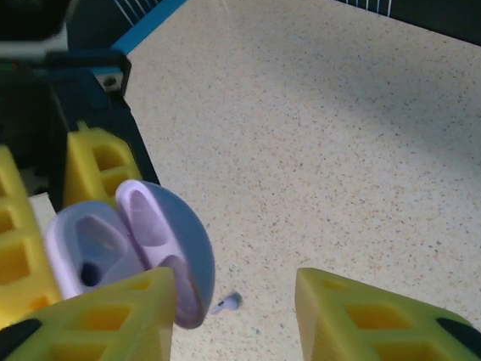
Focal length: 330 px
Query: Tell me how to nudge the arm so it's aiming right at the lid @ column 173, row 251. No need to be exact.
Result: 0.02 meters to the left, then 0.01 meters up.
